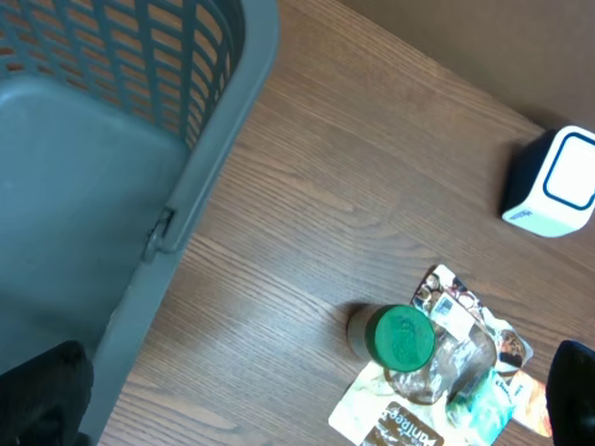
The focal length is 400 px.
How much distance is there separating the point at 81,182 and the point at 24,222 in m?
0.068

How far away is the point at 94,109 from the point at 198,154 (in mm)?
315

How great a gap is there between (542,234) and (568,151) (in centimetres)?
11.8

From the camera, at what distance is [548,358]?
1.722ft

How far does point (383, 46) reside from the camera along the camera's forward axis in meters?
0.560

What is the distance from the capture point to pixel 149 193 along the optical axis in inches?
17.38

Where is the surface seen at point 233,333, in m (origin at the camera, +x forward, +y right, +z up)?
(0.449, -0.071, -0.124)

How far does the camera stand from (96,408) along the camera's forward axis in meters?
0.172

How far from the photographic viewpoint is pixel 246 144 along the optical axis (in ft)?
1.614

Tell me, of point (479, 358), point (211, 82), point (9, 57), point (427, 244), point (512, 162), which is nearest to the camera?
point (211, 82)

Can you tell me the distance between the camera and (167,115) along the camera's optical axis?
1.355ft

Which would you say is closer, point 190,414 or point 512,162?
point 190,414

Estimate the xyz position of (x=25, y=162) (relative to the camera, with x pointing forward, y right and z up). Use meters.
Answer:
(0.422, -0.288, 0.064)

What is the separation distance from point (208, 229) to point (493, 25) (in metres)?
0.435

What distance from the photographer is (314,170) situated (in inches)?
19.87

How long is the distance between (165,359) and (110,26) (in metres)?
0.323

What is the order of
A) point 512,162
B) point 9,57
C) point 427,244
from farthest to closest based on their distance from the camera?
1. point 512,162
2. point 427,244
3. point 9,57

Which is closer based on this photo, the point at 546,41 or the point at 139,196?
the point at 139,196

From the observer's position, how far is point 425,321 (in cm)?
40.8

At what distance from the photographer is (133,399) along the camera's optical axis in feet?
1.367

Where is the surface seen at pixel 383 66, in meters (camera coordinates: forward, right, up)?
(0.554, 0.118, 0.216)

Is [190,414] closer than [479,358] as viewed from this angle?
Yes

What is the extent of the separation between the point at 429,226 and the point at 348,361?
7.88 inches
